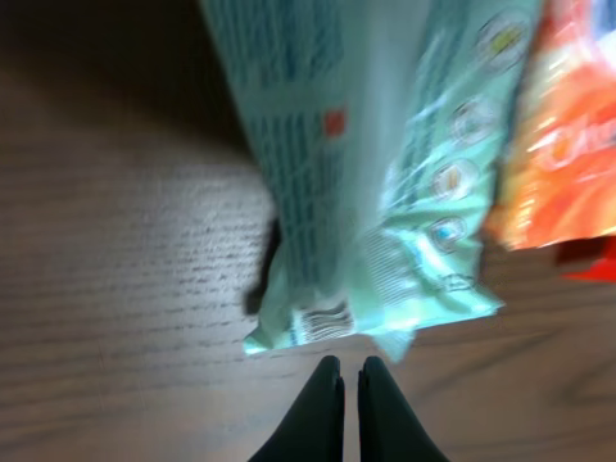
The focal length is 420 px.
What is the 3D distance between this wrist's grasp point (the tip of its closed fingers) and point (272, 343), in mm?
34

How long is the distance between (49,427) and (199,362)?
0.06 m

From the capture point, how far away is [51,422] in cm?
15.3

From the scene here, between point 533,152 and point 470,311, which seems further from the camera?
point 470,311

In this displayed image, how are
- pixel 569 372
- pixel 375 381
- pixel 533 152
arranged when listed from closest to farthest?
pixel 375 381 → pixel 533 152 → pixel 569 372

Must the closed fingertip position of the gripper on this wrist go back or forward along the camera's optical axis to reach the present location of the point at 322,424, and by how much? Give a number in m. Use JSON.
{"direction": "back", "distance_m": 0.030}

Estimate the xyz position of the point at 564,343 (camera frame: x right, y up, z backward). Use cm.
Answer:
(11.6, -5.1, -17.7)

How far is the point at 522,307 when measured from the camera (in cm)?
16.3

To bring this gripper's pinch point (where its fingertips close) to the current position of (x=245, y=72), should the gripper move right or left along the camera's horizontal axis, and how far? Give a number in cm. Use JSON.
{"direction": "left", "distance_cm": 2.0}

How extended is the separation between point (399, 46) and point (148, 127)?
0.219 ft

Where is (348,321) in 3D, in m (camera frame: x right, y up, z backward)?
(0.011, -0.025, -0.114)

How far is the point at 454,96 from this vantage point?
9.3 centimetres

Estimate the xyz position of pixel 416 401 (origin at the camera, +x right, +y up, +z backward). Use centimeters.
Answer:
(4.8, -7.5, -17.9)

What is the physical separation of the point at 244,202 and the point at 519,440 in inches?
7.62

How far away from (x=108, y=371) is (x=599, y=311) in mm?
197

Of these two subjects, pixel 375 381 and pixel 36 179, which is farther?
pixel 36 179

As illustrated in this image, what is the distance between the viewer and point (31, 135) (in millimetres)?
109

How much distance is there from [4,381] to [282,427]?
12.3 centimetres

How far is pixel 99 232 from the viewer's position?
0.12 metres

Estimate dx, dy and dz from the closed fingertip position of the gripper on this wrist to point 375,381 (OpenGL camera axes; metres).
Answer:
(0.004, 0.006, 0.018)

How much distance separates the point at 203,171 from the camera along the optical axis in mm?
119

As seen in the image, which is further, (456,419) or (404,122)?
(456,419)

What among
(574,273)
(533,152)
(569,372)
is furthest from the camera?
(569,372)

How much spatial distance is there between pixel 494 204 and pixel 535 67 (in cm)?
3.9

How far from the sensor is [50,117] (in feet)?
0.35

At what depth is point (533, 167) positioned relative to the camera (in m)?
0.10

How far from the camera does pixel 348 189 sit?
96 mm
